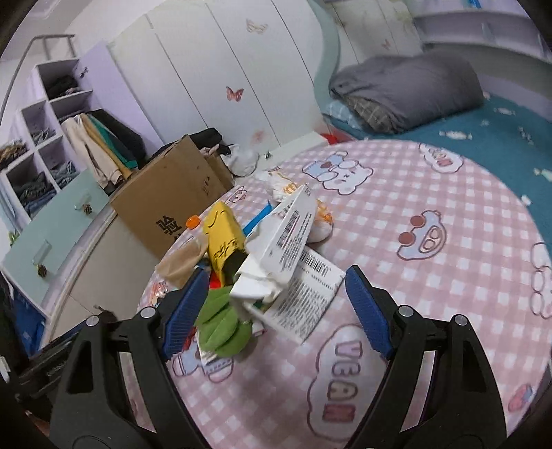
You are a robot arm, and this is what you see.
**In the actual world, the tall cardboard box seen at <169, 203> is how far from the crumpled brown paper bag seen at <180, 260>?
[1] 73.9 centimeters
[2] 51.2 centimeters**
[1]

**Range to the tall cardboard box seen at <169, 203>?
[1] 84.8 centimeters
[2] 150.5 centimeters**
[1]

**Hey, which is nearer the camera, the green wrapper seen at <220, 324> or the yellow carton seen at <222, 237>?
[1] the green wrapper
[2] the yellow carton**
[1]

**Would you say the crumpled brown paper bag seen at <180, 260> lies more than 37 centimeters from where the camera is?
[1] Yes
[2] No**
[2]

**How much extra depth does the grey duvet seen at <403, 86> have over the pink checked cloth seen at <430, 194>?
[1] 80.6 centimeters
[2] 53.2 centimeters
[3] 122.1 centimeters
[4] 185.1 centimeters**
[2]

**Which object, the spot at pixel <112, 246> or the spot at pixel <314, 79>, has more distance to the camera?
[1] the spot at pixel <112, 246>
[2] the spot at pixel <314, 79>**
[2]

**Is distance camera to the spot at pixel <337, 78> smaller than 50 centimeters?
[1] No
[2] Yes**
[1]

